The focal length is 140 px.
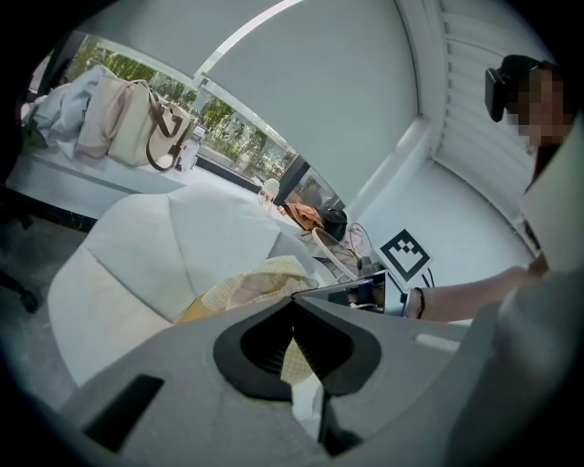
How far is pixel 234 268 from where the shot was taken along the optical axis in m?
0.50

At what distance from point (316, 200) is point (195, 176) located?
1.33 meters

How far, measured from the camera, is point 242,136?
0.90 metres

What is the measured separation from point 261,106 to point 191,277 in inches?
31.70

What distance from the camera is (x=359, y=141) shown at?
1038mm

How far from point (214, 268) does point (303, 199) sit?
1217 mm

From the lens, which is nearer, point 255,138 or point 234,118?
point 234,118

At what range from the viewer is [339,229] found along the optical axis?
1.38 m

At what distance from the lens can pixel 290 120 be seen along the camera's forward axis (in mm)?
668

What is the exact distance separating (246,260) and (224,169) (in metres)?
0.58

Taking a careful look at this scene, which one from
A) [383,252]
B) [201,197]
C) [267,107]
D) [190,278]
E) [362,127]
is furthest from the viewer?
[362,127]

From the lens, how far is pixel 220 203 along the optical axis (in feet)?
1.53

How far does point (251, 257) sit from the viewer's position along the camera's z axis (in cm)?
55.0

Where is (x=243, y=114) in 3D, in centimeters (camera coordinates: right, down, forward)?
(-32.9, -77.0, 74.3)

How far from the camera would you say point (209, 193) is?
438 mm

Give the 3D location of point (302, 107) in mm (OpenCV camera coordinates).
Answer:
(59, -698, 639)

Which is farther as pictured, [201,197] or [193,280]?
[201,197]

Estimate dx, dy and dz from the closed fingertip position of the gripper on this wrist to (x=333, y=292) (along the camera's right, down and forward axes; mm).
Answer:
(44, 27, 51)

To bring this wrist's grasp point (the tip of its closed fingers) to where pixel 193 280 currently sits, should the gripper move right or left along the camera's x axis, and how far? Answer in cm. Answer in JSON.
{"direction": "left", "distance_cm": 32.2}

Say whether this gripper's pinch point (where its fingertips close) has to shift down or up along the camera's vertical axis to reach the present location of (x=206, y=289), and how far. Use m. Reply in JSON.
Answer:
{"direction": "down", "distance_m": 0.155}

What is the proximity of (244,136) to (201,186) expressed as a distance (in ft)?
2.39

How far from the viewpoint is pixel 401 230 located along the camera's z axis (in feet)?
0.52

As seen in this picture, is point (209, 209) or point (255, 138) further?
point (255, 138)

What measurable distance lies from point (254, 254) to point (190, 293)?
10.96 inches

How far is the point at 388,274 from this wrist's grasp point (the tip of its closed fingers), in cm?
10.9

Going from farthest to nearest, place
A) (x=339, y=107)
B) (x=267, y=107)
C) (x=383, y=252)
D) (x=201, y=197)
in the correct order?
(x=339, y=107), (x=267, y=107), (x=201, y=197), (x=383, y=252)

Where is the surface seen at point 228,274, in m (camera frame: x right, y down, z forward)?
(-0.239, 0.172, 0.480)
